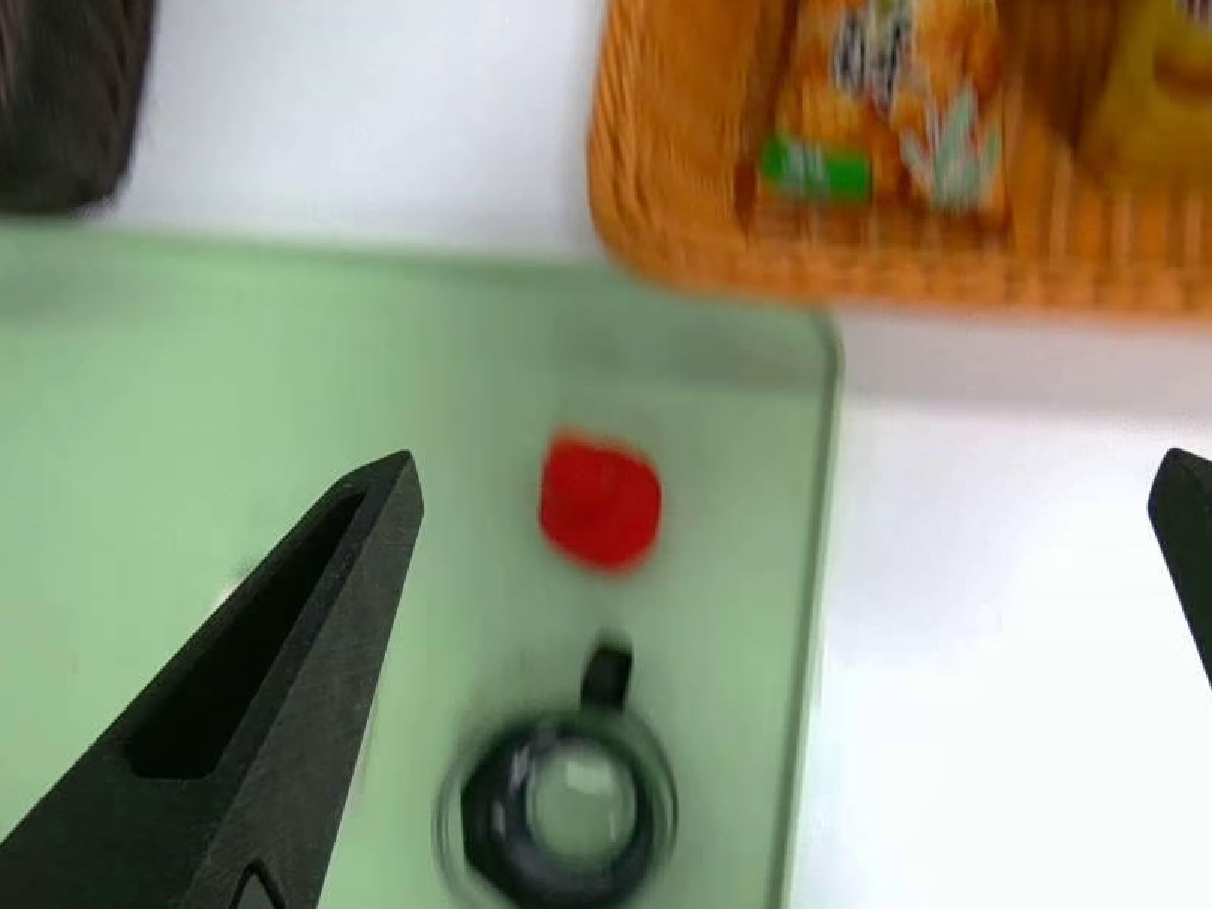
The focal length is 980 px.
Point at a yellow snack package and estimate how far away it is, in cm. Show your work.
Position in the image: (887, 134)
Endpoints: (779, 98), (1001, 98)
Span in the image = 1001 - 779 = 222 px
True span ≈ 7.3 cm
Distance = focal length * true span / span in the image = 980 * 7.3 / 222 = 32.2 cm
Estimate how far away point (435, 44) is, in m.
0.419
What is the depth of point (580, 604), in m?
0.371
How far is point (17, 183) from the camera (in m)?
0.354
